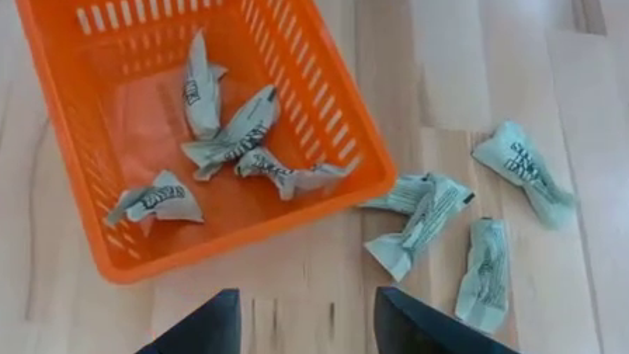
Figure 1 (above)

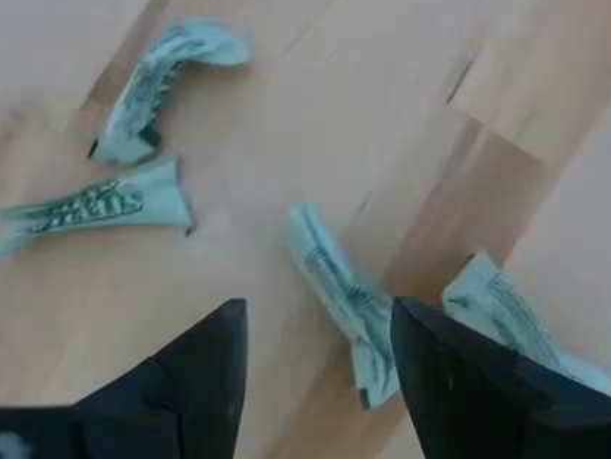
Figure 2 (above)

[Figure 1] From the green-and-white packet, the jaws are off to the left as seen in the photo.
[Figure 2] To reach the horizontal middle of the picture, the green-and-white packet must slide right.
